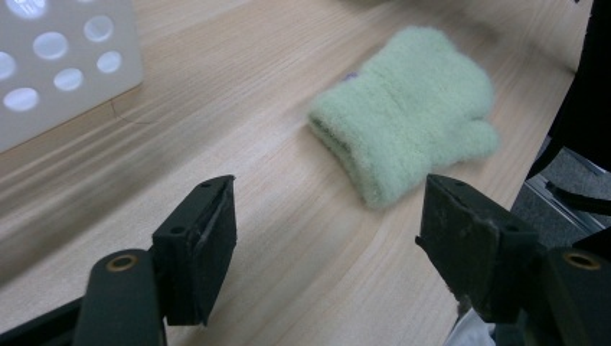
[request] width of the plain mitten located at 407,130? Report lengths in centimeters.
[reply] 6.6 cm.
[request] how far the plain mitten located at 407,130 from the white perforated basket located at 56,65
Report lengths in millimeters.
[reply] 137 mm.
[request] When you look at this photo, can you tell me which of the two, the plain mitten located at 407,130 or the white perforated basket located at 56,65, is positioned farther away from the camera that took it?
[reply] The plain mitten.
